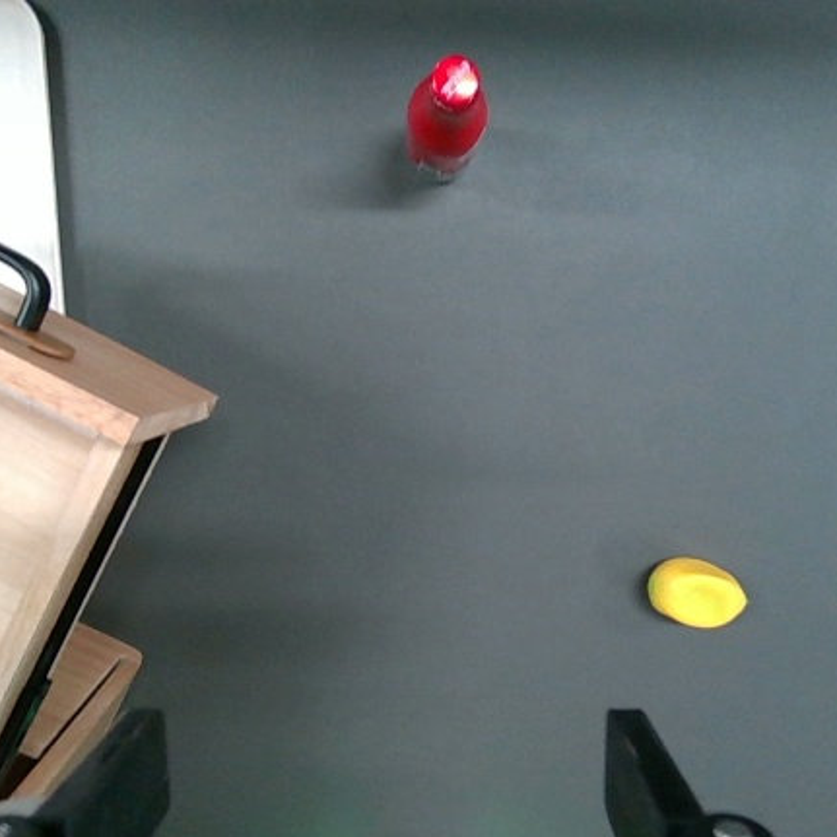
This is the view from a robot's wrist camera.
Work out how the tool tip must move in its own frame to touch the red bottle at pixel <447, 117>.
0.8 inches right, 8.8 inches up, 12.6 inches forward.
